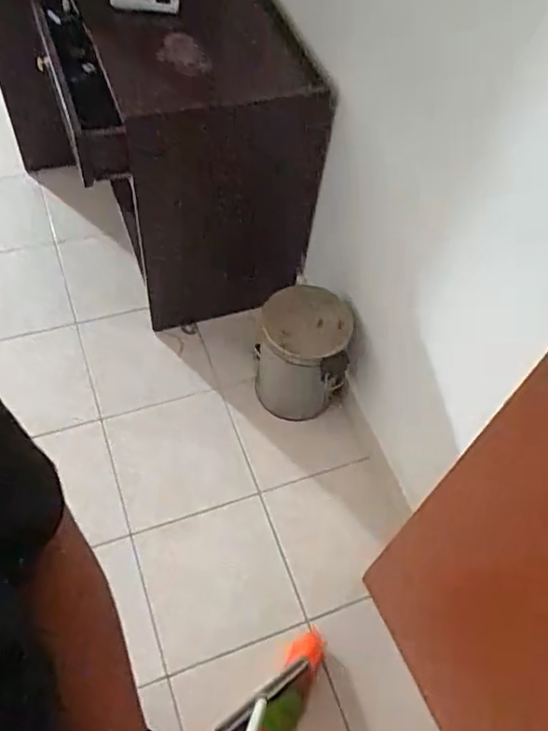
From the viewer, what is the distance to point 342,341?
1231 millimetres

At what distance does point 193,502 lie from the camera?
1.417 meters

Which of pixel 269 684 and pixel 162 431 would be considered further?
pixel 162 431

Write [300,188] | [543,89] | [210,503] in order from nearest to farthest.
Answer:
[543,89]
[300,188]
[210,503]

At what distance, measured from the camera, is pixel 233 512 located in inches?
55.46

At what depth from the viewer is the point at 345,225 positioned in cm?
117.6

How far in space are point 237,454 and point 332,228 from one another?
23.24 inches

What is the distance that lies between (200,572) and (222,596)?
0.068 m

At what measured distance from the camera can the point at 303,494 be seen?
1.444 meters

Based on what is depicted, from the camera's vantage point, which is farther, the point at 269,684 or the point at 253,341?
the point at 253,341

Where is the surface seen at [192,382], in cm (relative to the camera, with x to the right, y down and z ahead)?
(-21.0, 4.5, 161.1)

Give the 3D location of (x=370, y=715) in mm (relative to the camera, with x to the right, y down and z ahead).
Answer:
(187, 679, 1186)

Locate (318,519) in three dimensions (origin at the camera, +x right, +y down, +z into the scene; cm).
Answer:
(10.1, 35.2, 140.6)

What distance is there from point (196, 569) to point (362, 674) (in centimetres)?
40.2

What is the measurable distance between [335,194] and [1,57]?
1.168 m

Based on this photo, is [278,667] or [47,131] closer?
[278,667]

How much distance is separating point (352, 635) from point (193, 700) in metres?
0.337

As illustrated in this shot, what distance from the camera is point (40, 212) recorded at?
1.834 meters

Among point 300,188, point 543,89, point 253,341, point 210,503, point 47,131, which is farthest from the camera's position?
point 47,131

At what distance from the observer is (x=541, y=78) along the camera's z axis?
54.5 centimetres

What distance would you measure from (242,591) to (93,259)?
100.5 centimetres

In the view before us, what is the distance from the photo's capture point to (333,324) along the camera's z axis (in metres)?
1.280

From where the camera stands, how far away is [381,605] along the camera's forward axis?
1.271 m
